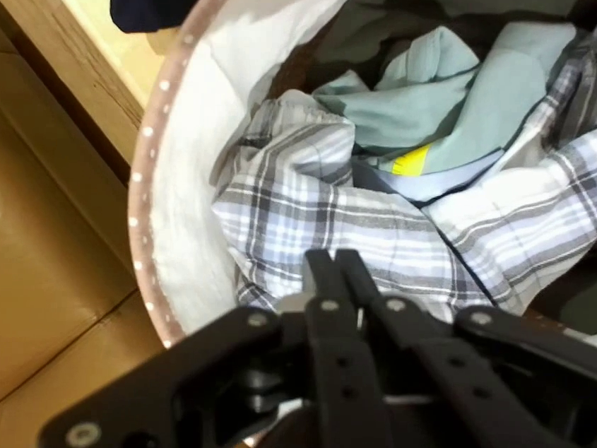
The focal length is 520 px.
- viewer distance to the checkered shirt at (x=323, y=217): 35.2 cm
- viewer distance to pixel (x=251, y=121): 40.5 cm
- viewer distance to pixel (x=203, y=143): 34.3 cm
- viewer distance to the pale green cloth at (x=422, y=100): 36.9 cm
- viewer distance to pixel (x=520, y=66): 37.0 cm
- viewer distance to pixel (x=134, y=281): 96.1 cm
